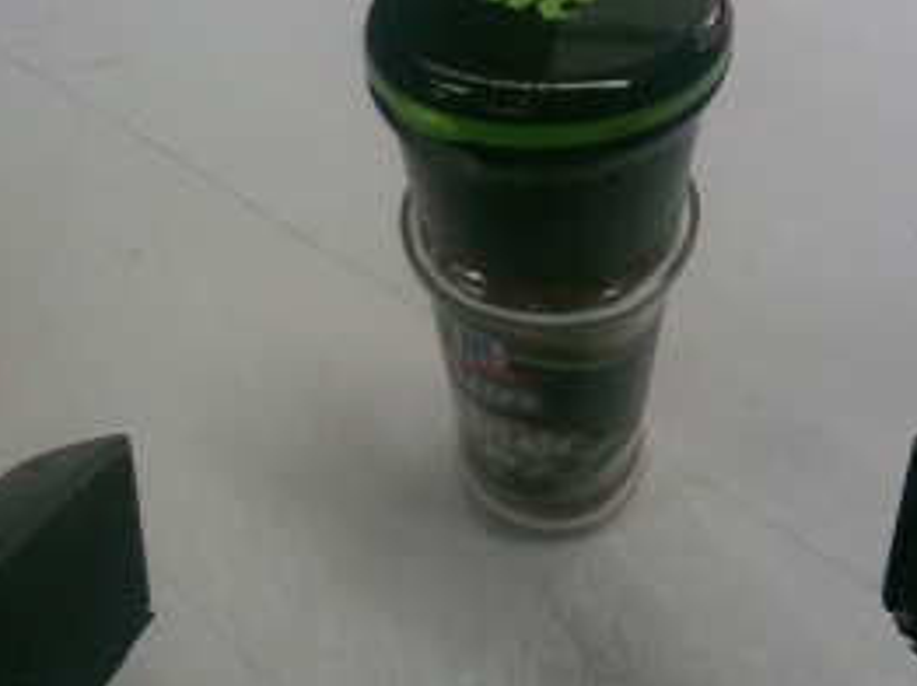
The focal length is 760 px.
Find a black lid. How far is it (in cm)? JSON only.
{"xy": [498, 71], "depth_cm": 7.6}
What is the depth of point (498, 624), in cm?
15.6
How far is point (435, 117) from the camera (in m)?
0.078
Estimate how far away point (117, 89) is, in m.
0.273
